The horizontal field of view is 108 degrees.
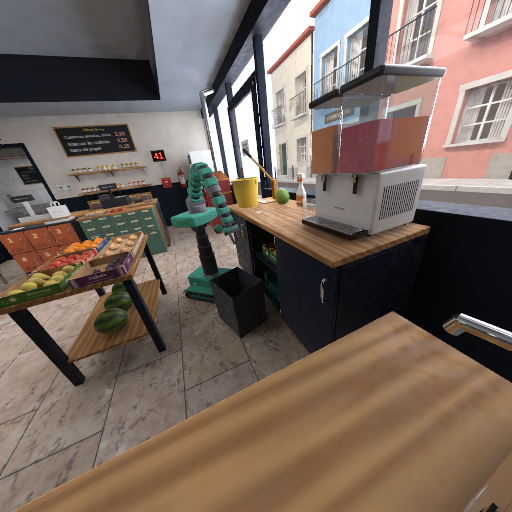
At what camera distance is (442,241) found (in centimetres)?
91.2

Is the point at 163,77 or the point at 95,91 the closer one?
the point at 163,77

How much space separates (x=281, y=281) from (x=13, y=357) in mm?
2443

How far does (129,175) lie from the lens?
4.530m

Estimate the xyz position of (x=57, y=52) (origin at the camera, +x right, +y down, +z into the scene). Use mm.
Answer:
(-3108, -3187, 2918)

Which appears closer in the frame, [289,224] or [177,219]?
[289,224]

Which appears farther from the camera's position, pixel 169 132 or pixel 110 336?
pixel 169 132

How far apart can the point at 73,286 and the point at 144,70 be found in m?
4.405

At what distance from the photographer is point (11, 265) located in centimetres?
388.1

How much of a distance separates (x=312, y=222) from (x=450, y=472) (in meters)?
0.962

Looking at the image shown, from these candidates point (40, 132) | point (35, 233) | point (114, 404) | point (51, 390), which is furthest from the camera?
point (40, 132)

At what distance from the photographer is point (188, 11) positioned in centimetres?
175.5

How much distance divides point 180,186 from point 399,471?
570.2 centimetres

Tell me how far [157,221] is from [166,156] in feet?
7.633

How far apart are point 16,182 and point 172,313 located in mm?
8731

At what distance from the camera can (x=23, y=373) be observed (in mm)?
1479

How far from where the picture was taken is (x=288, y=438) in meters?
0.282

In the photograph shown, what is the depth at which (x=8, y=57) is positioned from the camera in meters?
2.825

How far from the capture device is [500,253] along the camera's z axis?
29.55 inches

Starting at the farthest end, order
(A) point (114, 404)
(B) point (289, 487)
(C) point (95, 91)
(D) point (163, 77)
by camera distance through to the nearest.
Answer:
(C) point (95, 91), (D) point (163, 77), (A) point (114, 404), (B) point (289, 487)

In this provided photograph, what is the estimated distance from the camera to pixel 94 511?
24.2 cm

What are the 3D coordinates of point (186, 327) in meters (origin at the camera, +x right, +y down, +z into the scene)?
(-0.638, 0.656, 1.711)

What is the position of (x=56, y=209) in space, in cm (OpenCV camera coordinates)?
(-315.4, -73.5, 294.7)
